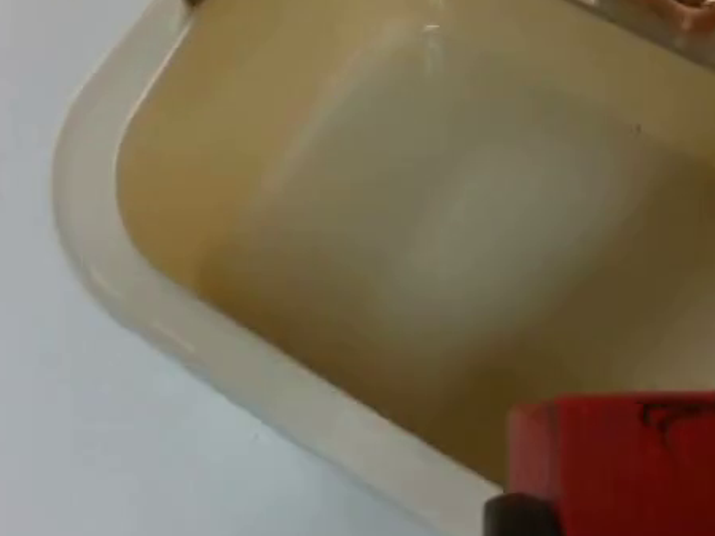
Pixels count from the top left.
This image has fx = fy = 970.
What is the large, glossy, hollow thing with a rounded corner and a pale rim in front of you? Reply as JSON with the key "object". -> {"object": "plastic tub"}
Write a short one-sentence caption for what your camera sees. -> A cream-coloured tub with rounded corners sits on a pale surface, with a red object at the edge of the view.
Order point 421,272 and point 704,471 by distance to the camera: which is closest? -> point 704,471
Tell me the distance from the camera to the red block near 707,517. -> roughly 10.1 cm
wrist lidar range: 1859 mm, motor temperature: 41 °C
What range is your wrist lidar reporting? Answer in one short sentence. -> My wrist lidar is reporting 1859 mm.
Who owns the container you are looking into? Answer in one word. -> Unknown
